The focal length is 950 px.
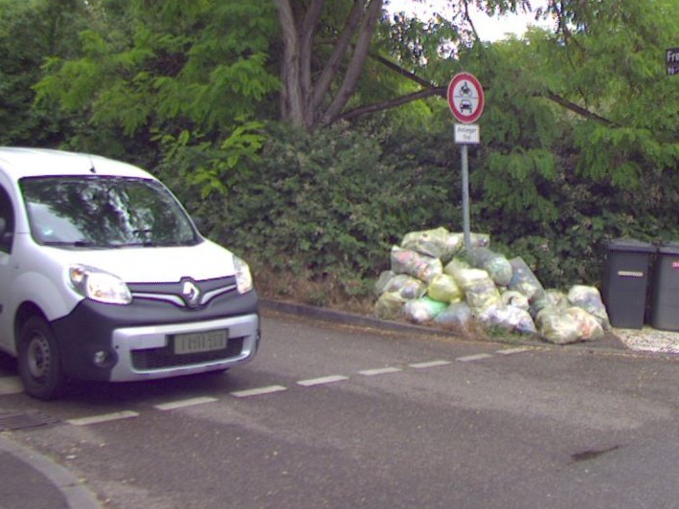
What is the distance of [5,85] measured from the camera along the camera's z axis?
1924 centimetres

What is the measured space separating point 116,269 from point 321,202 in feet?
17.9

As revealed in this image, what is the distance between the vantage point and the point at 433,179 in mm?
13217

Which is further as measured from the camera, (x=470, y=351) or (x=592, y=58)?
(x=592, y=58)

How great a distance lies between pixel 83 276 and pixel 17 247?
78 centimetres

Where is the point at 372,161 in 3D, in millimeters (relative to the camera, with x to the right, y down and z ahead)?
(453, -1252, 13137)

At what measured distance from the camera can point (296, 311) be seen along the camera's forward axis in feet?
38.2

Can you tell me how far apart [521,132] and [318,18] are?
20.4 ft

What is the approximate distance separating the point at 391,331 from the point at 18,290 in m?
4.53

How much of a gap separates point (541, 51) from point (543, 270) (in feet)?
8.80

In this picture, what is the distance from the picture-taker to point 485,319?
10.7 meters

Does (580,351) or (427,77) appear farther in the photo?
(427,77)

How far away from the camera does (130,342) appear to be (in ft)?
22.2

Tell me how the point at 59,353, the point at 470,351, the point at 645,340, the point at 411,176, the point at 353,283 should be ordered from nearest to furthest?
the point at 59,353
the point at 470,351
the point at 645,340
the point at 353,283
the point at 411,176

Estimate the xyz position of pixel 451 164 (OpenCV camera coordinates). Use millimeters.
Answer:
(1670, -1307, 14085)

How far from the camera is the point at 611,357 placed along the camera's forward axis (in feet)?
31.2

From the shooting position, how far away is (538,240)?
12173mm

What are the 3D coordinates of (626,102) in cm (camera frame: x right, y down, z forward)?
(367, -187, 1203)

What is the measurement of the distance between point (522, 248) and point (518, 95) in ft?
11.2

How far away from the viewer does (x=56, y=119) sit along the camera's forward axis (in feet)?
64.8

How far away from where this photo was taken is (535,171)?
12796 millimetres

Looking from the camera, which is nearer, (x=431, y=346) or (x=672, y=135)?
(x=431, y=346)

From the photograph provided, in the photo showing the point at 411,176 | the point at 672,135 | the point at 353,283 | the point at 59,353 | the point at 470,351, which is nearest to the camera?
the point at 59,353
